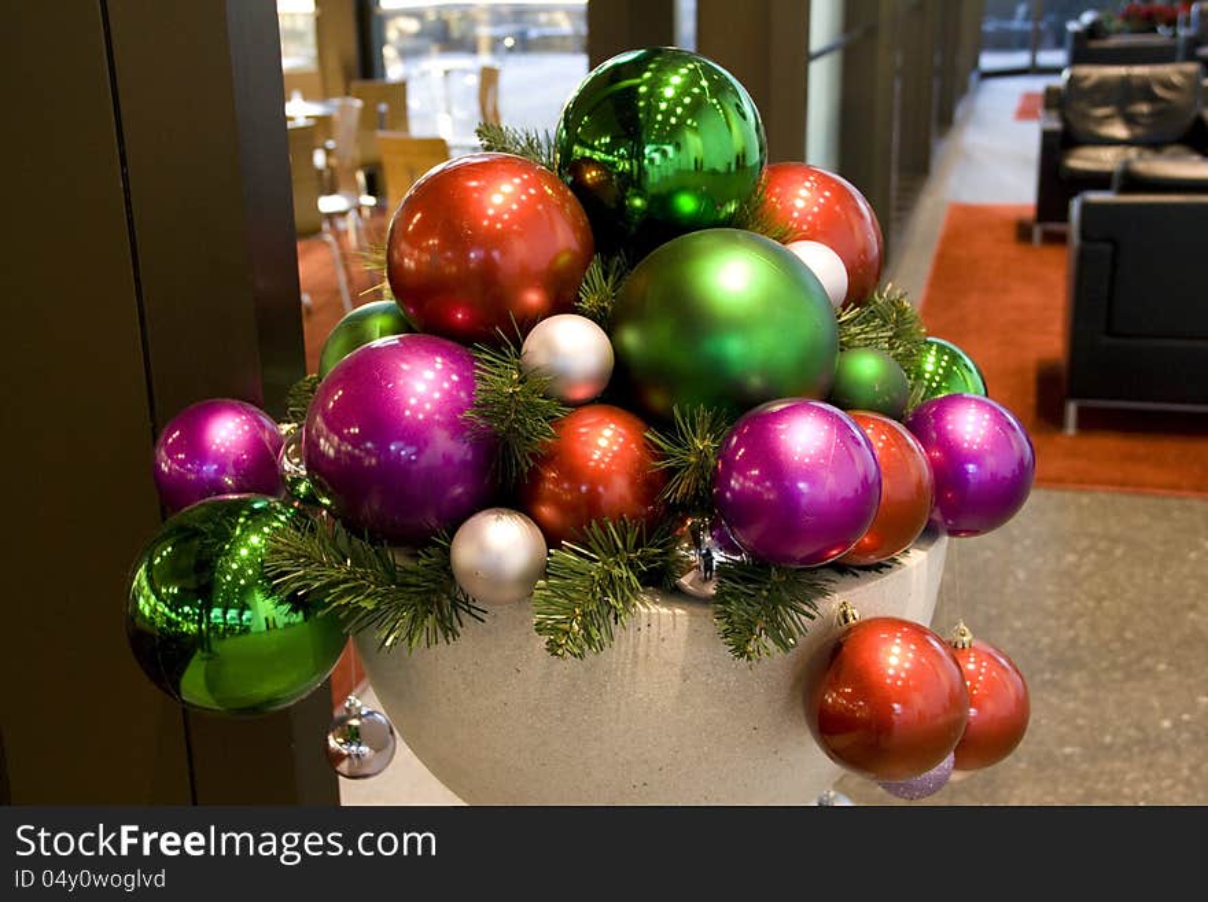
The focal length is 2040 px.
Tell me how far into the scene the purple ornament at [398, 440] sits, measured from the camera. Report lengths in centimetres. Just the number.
177.4
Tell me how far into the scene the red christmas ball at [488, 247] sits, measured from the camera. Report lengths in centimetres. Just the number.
183.7
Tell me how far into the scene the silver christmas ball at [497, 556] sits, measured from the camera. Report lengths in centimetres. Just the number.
173.2
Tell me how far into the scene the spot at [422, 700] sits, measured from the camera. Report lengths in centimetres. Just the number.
186.8
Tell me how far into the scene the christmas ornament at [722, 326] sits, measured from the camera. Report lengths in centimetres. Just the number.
179.1
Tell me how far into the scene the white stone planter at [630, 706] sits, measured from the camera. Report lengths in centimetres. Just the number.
178.8
